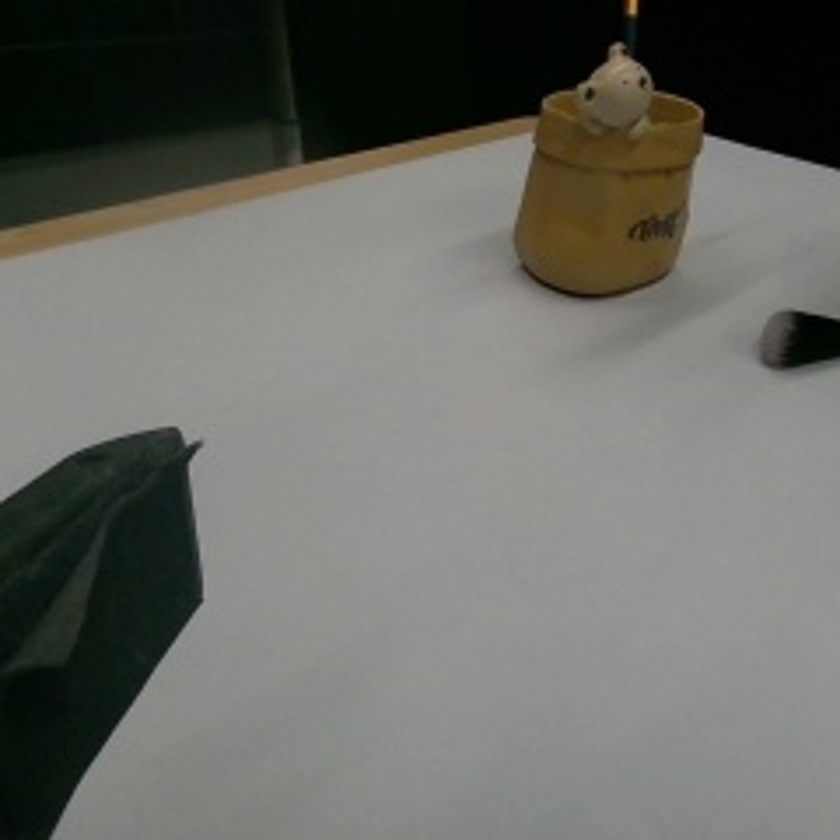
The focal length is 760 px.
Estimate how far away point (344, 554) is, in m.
0.220
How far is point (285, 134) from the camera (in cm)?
177.0
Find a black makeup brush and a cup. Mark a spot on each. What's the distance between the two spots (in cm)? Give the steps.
Black makeup brush: at (806, 341), depth ≈ 30.9 cm
Cup: at (607, 197), depth ≈ 33.0 cm
Difference across the image ≈ 10.1 cm
Depth difference = 33.0 - 30.9 = 2.1 cm
Distance = sqrt(difference across the image^2 + depth difference^2) = sqrt(10.1^2 + 2.1^2) = 10.3 cm
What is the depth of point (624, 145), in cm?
31.8
